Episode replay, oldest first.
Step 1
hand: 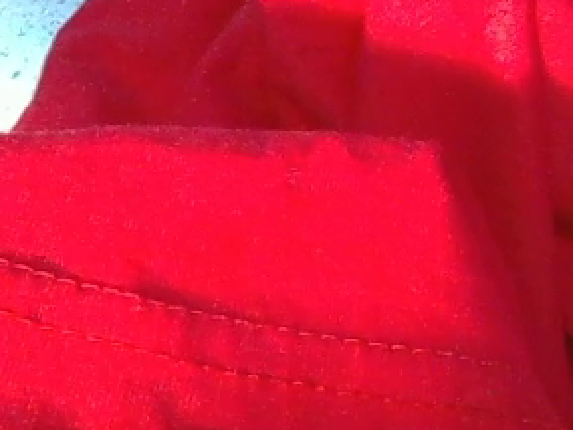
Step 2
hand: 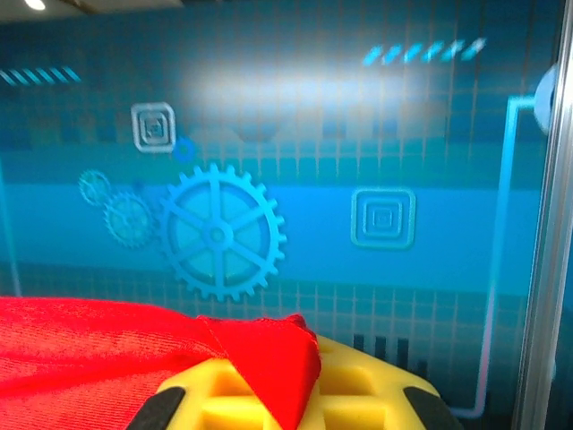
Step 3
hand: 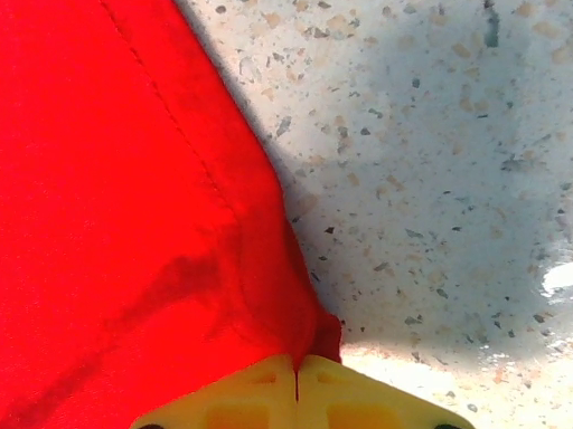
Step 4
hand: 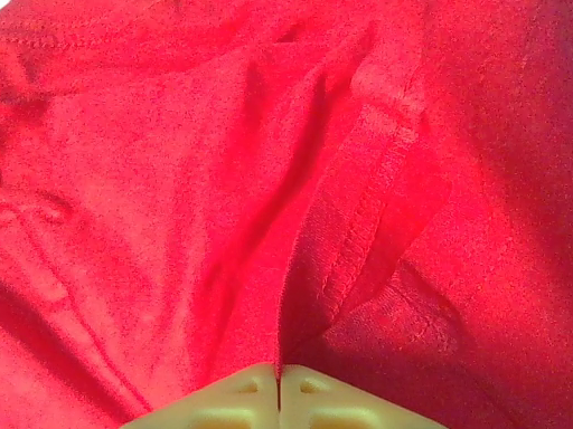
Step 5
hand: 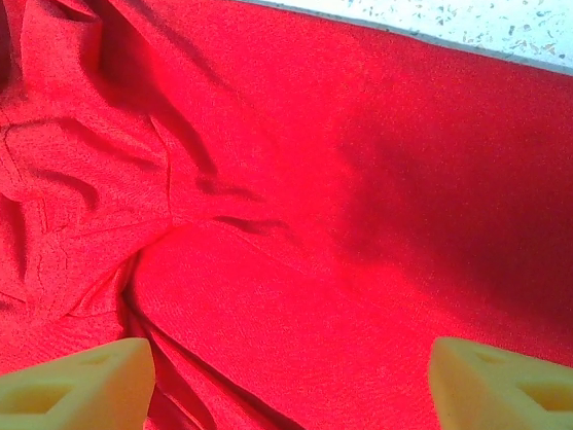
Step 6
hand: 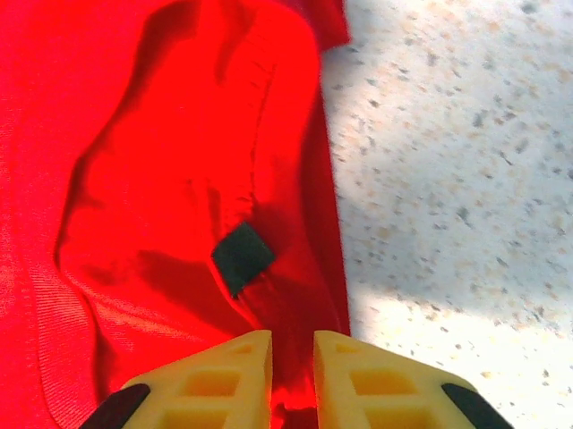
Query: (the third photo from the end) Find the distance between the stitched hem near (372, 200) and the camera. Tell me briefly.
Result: It's about 144mm away.
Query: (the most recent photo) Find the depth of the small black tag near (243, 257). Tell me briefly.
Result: It's 127mm away.
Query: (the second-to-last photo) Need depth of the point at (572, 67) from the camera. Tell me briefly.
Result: Estimated at 134mm.
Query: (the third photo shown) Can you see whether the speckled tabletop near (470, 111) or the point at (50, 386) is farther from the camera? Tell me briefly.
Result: The farther one is the point at (50, 386).
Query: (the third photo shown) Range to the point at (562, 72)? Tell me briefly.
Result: That's 74mm.
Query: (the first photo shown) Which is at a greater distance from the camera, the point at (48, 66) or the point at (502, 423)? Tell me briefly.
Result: The point at (48, 66) is the more distant one.
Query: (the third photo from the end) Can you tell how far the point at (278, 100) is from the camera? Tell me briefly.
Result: I'd estimate 158mm.
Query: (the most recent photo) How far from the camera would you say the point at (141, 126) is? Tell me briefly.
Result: It's roughly 132mm from the lens.
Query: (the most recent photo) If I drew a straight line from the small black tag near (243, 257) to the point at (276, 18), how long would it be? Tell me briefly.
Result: 82mm or so.
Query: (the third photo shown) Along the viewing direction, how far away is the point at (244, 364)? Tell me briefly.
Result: Around 109mm.
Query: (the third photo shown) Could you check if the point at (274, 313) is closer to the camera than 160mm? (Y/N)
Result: Y
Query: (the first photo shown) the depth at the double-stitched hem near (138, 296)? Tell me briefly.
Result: Its depth is about 94mm.
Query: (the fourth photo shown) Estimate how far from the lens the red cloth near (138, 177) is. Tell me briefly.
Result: Estimated at 158mm.
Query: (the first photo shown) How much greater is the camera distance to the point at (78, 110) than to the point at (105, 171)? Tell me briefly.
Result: Just about 131mm.
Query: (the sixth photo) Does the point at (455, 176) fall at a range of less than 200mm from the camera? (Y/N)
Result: Y
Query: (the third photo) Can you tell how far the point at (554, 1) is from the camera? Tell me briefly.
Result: About 71mm from the camera.
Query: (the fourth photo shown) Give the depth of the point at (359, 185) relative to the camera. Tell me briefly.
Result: 147mm from the camera.
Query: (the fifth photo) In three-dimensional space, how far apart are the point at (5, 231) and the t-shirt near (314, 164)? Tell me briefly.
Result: Just about 210mm.
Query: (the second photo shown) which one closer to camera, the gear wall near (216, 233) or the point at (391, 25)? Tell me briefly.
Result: The nearer one is the point at (391, 25).
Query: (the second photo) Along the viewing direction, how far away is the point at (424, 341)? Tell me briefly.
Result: Around 675mm.
